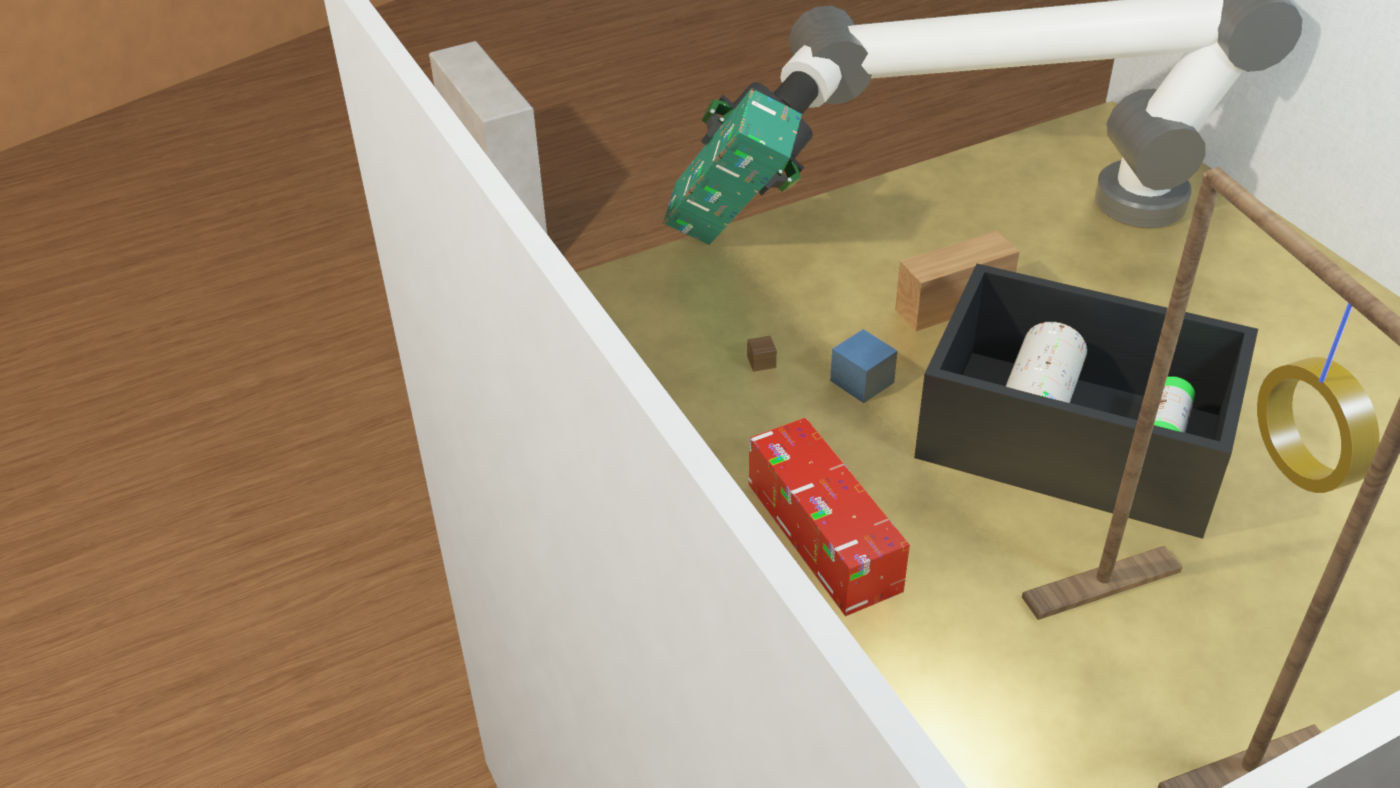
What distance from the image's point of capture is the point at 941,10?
421.8 centimetres

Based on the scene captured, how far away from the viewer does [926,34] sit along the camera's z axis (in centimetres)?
174.4

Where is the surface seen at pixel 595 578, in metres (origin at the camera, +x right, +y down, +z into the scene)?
(-0.086, 0.152, 1.151)

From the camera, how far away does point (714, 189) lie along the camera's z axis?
166.4 cm

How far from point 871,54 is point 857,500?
26.82 inches

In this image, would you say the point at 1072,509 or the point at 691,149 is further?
the point at 691,149

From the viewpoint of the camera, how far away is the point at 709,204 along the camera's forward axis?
5.555ft

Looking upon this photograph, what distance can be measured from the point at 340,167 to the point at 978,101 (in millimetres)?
1723

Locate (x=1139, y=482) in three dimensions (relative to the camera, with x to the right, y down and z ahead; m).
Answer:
(0.436, 0.088, 1.383)

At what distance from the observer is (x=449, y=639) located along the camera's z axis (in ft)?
8.151

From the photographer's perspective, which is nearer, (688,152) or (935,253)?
(935,253)

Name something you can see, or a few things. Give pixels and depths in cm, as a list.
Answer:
- block [863, 365]: 152.7 cm
- cube [761, 353]: 157.8 cm

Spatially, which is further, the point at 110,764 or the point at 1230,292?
the point at 110,764

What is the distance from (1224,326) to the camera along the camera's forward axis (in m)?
1.454

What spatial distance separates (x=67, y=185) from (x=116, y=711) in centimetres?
173.7

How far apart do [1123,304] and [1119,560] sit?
0.288 meters

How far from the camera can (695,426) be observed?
1.529 metres

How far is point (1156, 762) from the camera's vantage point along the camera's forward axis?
1.207 metres
